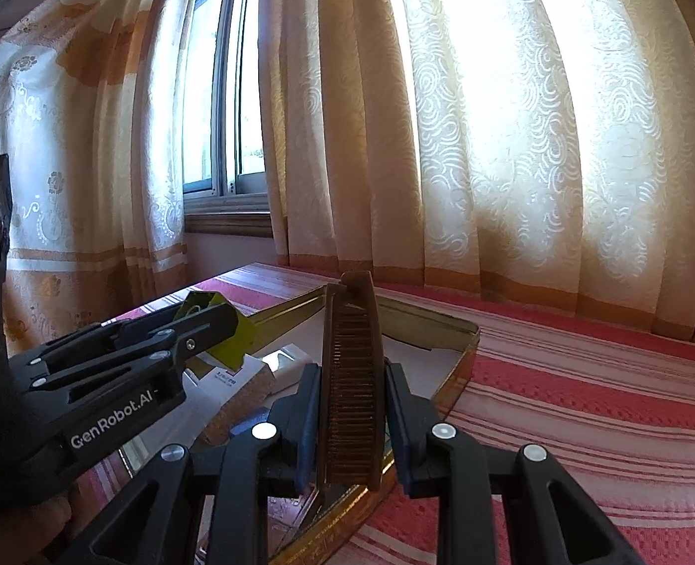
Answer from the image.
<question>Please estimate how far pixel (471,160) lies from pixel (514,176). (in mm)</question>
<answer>68</answer>
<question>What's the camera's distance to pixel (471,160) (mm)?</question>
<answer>403</answer>
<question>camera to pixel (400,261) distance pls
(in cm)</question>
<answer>49.9</answer>
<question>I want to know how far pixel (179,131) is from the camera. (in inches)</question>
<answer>29.8</answer>
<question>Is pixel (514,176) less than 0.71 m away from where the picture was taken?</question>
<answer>yes</answer>
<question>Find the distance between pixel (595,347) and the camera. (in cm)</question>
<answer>28.7</answer>
